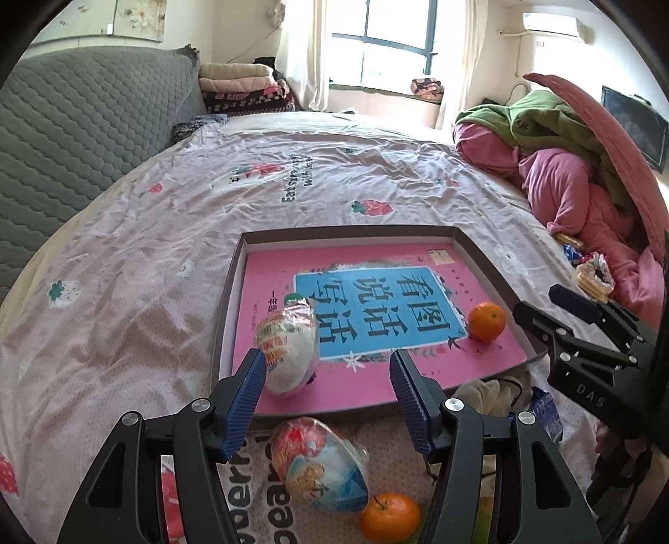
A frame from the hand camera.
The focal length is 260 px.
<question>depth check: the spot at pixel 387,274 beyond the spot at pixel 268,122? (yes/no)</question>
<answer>no</answer>
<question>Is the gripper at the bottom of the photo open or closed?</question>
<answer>It is open</answer>
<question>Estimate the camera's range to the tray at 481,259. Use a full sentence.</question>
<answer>Relative to the camera, the tray at 481,259 sits at a depth of 296 millimetres.</answer>
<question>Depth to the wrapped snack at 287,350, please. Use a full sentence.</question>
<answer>The camera's distance to the wrapped snack at 287,350 comes out to 165 millimetres.</answer>
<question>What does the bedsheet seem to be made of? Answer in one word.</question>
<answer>Fabric</answer>
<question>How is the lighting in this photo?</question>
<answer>The room is brightly lit, with strong daylight coming through the window.</answer>
